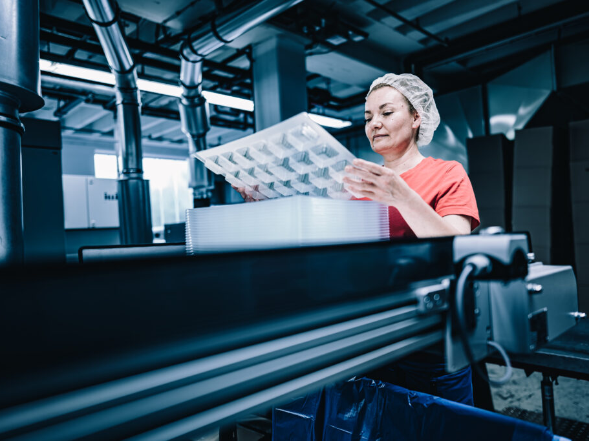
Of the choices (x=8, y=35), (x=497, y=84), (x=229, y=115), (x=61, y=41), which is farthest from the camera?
(x=229, y=115)

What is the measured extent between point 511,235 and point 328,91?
502 centimetres

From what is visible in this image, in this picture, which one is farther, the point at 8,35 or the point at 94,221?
the point at 94,221

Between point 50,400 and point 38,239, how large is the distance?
190 centimetres

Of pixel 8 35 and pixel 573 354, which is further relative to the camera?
pixel 573 354

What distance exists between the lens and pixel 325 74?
14.1ft

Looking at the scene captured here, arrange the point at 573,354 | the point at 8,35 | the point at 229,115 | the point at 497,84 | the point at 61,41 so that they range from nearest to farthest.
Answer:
1. the point at 8,35
2. the point at 573,354
3. the point at 61,41
4. the point at 497,84
5. the point at 229,115

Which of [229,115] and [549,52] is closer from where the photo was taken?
[549,52]

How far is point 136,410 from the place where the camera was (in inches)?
11.4

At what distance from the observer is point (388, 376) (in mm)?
1310

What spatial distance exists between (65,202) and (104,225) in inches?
15.1

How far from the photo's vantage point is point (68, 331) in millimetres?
248

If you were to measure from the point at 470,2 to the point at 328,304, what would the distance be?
385 centimetres

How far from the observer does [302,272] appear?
357 millimetres

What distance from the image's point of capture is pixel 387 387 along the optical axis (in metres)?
1.21

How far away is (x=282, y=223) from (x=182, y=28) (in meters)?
3.57

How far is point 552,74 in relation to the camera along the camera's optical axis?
3713mm

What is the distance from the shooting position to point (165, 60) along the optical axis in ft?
14.8

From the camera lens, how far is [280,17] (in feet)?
10.5

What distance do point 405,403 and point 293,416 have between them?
47 centimetres

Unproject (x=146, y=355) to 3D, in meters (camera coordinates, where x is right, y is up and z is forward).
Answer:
(-0.11, -0.10, 0.29)

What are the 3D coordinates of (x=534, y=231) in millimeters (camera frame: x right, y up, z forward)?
(2129, -97, 3457)

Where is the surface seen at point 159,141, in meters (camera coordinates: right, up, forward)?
(-2.48, 1.46, 7.37)
